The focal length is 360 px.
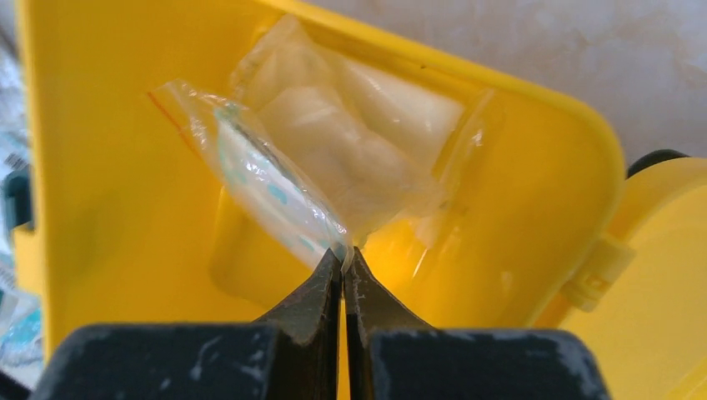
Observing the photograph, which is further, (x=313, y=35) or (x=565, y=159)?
(x=313, y=35)

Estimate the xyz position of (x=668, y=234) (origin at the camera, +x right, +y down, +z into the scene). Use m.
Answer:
(0.097, 0.010, 0.110)

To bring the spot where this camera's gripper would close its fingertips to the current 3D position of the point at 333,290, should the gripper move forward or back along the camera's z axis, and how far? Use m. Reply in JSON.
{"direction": "back", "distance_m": 0.052}

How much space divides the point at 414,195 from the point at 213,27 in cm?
11.8

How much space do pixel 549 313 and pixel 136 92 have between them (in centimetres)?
15.6

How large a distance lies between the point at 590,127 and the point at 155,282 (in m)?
0.215

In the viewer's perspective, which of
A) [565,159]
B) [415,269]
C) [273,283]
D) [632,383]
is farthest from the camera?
[273,283]

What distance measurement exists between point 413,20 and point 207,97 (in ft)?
0.364

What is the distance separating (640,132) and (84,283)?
274mm

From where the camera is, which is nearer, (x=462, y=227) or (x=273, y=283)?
(x=462, y=227)

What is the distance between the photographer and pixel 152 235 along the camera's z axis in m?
0.180

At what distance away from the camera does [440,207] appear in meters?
0.208

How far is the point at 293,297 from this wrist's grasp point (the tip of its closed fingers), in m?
0.060

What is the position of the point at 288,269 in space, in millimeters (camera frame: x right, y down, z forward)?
(-47, 48, 257)

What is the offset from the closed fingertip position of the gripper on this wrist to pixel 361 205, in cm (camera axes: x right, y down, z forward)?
(0.7, -1.9, 1.7)

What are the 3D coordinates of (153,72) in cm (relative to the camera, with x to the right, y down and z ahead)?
(-7.5, -4.9, 13.4)

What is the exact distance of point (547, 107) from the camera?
0.085 meters

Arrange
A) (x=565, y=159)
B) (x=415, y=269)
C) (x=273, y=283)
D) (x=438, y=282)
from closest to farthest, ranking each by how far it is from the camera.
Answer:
(x=565, y=159)
(x=438, y=282)
(x=415, y=269)
(x=273, y=283)

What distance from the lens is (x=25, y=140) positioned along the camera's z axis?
10.02 inches

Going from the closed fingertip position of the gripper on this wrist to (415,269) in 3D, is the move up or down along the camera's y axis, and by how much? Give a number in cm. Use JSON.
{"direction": "down", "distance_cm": 2.3}

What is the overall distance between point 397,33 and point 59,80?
0.487 ft

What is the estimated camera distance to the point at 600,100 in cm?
18.5

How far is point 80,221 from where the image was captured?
130mm

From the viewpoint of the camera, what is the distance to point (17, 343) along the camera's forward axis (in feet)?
1.135

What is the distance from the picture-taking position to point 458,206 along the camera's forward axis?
0.210 metres

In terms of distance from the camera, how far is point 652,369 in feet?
0.519

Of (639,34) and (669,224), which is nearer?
(669,224)
